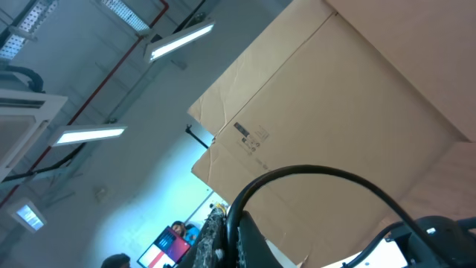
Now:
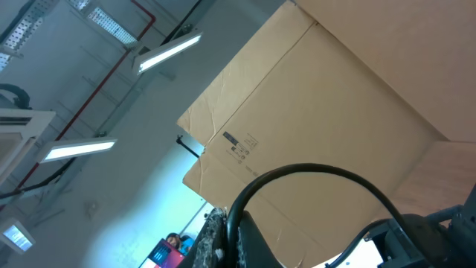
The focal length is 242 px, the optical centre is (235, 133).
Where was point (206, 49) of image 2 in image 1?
[219, 39]
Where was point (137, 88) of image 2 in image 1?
[148, 76]
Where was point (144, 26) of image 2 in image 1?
[157, 13]
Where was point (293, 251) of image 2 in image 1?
[299, 246]
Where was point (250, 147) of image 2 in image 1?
[261, 139]
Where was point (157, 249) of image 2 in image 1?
[162, 235]
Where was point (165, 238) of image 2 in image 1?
[170, 226]
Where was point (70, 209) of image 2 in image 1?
[79, 193]
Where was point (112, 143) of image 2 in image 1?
[122, 130]
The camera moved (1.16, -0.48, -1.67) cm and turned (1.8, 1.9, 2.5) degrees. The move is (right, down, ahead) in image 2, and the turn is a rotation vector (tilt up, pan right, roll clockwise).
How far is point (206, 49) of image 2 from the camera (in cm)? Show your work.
Match in image 1: (219, 39)
Lens distortion: small
With the camera's turn undone = (219, 39) rotated by (-1.8, -1.9, -2.5) degrees = (207, 48)
Parallax in x = 207 − 206 = 1 px, too small to triangulate
Depth by eye ≈ 329.9 cm
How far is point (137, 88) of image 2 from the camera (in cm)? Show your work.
Match in image 1: (148, 76)
Lens distortion: small
With the camera's turn undone = (148, 76) rotated by (-1.8, -1.9, -2.5) degrees = (137, 87)
Parallax in y = 87 − 88 = -1 px, too small to triangulate
Depth by eye ≈ 330.5 cm
